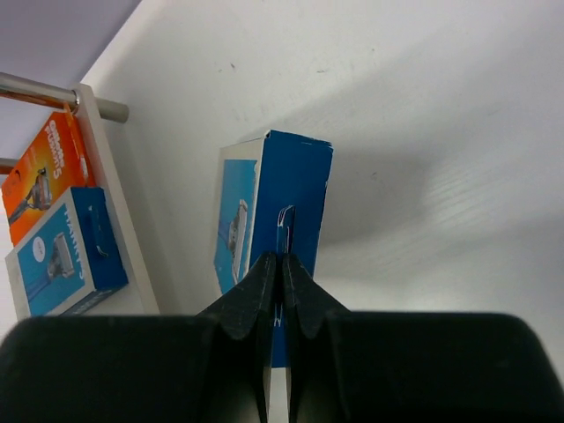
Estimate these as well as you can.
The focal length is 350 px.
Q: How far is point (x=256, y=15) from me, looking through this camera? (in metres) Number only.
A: 0.331
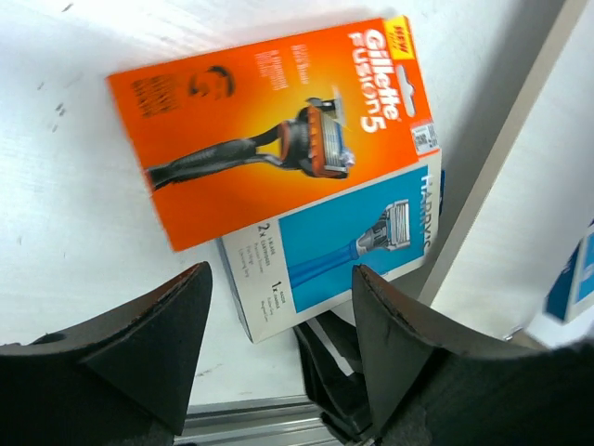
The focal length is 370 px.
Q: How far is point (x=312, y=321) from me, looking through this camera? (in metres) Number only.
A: 0.370
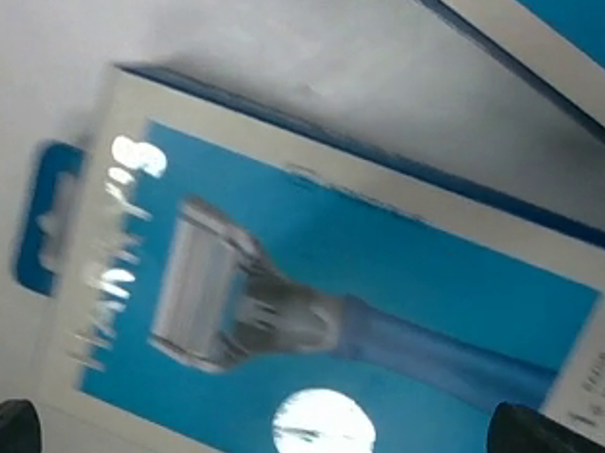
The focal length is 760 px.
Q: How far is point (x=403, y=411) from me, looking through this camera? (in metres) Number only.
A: 0.218
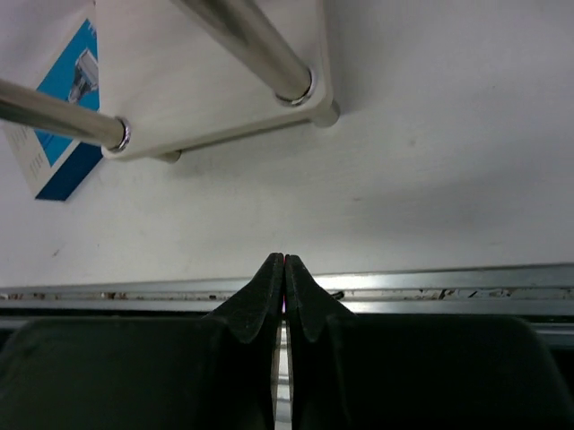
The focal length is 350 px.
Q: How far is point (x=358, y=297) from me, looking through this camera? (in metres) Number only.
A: 0.268
